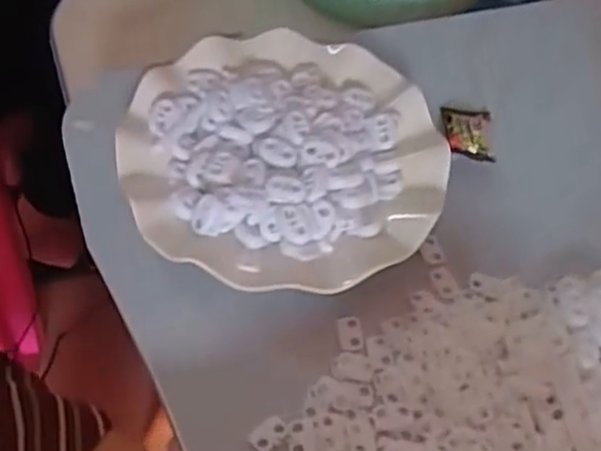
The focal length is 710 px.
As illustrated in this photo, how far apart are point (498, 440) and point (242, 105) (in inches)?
8.74

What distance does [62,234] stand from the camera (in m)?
1.08

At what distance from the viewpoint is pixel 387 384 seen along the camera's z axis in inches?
13.61

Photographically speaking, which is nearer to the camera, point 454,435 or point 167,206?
point 454,435

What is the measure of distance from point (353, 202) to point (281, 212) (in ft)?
0.14

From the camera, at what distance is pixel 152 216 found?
0.37m

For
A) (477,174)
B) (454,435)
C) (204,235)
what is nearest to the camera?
(454,435)

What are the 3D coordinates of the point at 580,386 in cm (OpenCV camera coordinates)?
(13.5, 7.8, 34.6)

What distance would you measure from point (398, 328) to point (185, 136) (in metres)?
0.16

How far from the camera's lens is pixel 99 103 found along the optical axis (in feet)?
1.35

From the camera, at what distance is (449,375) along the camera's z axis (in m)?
0.35

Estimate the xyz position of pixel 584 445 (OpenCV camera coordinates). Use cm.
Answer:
(13.0, 10.0, 32.8)

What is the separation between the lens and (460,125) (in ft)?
1.43

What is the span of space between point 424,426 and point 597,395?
0.09 m

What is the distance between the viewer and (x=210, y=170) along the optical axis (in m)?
0.39

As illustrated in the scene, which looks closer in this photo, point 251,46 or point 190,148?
point 190,148

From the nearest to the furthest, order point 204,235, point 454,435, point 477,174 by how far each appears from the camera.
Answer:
point 454,435
point 204,235
point 477,174

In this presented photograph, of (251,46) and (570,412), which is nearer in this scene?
(570,412)

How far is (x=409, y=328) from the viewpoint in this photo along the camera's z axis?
363 millimetres

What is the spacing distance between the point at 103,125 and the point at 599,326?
0.30 metres

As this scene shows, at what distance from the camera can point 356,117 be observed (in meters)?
0.42

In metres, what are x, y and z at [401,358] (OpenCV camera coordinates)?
(0.050, 0.065, 0.353)

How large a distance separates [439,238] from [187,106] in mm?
162
